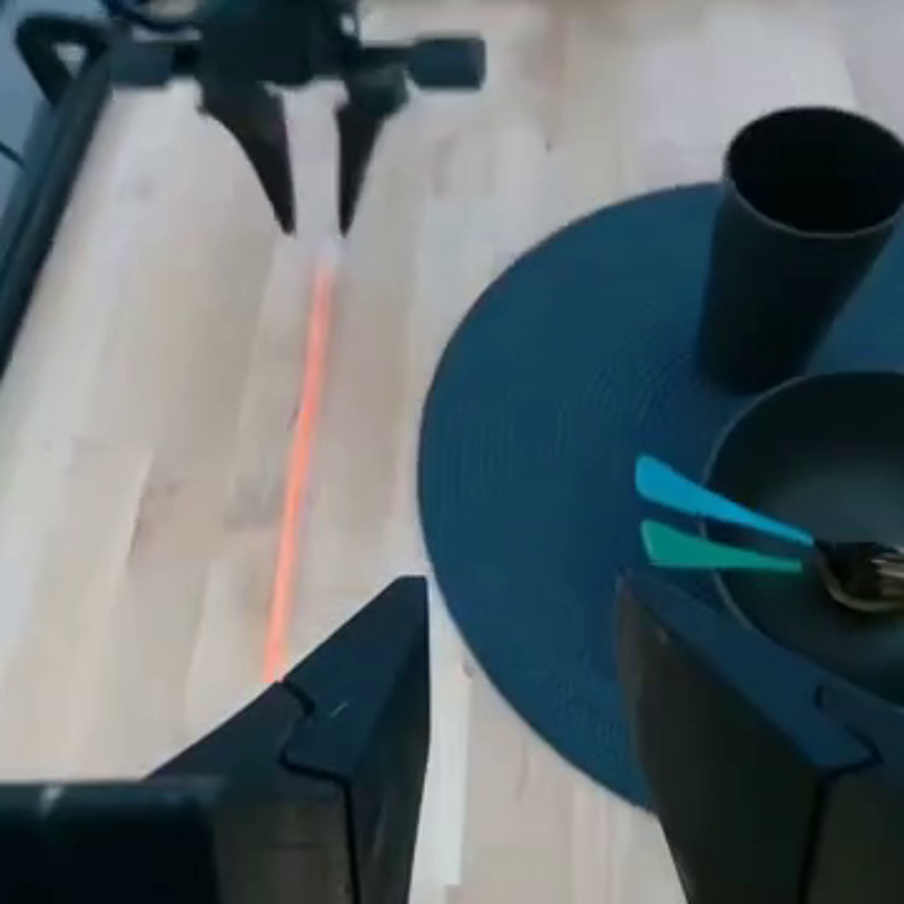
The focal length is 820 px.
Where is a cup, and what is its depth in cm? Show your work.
Pixel: (817, 161)
Edges: (705, 374), (853, 115)
Apparent span = sqrt((853 - 705)^2 + (374 - 115)^2) = 298 px
Physical span ≈ 14.1 cm
Depth = focal length * physical span / apparent span = 820 * 14.1 / 298 = 38.8 cm
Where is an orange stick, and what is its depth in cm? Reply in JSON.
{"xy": [297, 473], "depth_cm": 45.1}
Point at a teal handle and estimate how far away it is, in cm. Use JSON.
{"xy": [666, 488], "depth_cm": 32.2}
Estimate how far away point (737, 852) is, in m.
0.073
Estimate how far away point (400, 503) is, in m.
0.436
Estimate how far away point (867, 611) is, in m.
0.364
